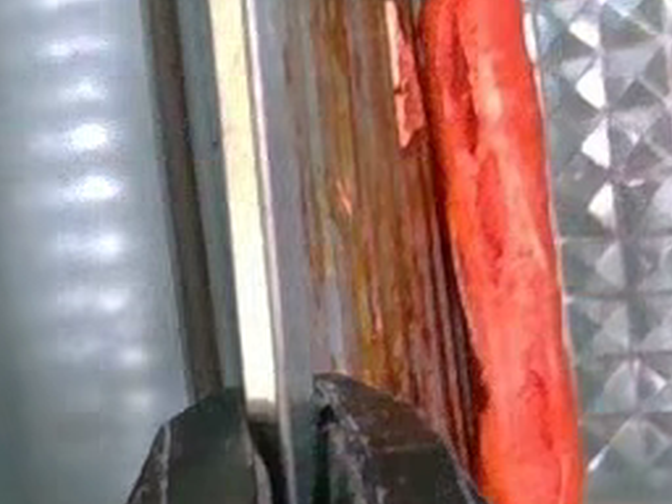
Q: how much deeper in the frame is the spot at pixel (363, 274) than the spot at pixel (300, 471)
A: 1.3in.
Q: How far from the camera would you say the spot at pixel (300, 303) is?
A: 3.6in.
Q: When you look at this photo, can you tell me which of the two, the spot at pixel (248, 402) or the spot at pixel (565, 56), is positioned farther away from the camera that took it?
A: The spot at pixel (565, 56).
